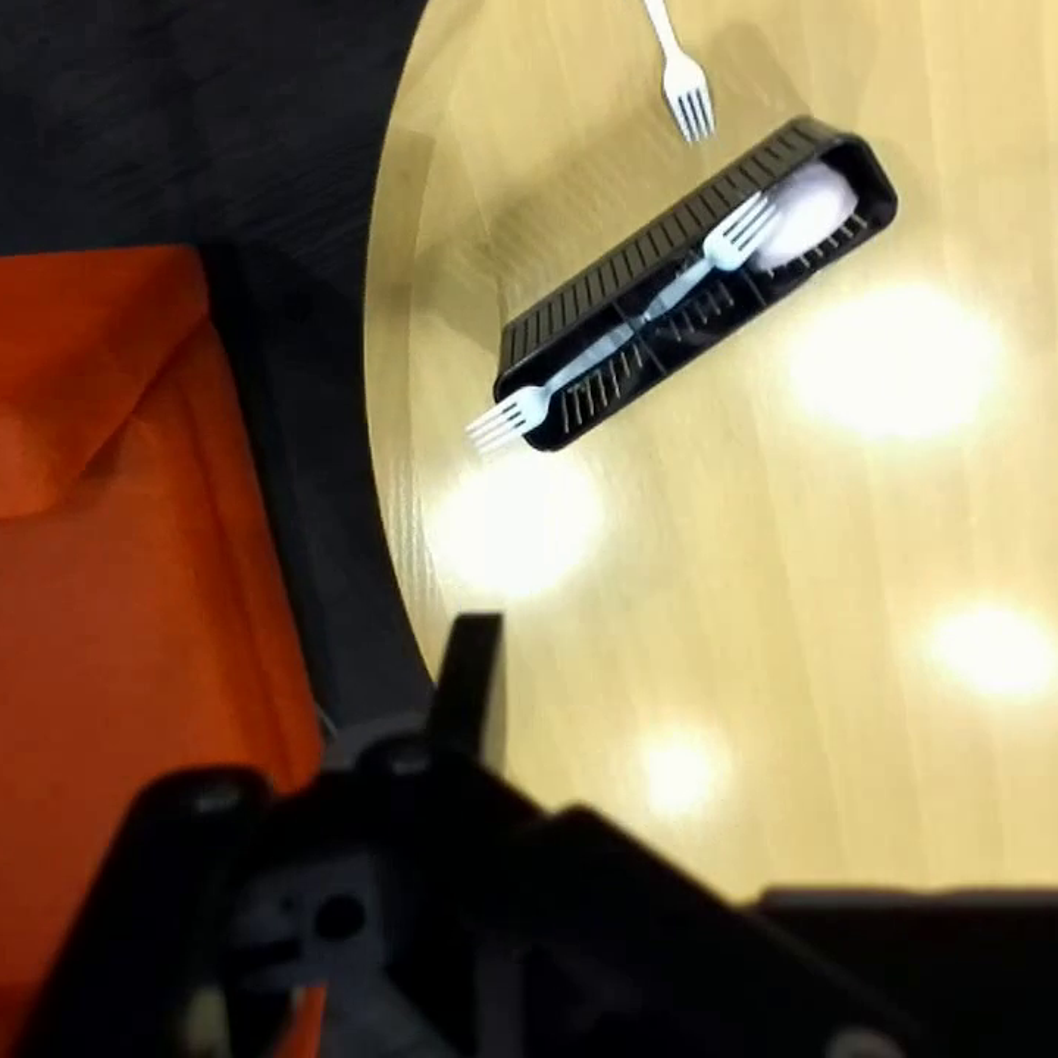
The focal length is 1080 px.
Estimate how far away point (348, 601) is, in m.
1.452
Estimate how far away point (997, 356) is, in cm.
78.3
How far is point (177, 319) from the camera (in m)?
1.023
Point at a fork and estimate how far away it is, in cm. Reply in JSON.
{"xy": [732, 240], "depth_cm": 63.6}
